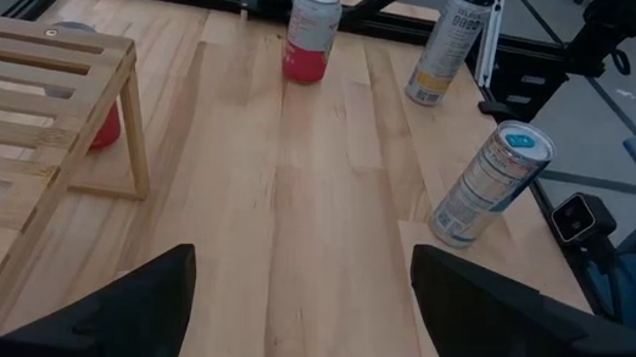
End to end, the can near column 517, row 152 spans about 0.14m.
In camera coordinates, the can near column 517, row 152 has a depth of 0.33m.
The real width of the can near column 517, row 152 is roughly 0.05m.
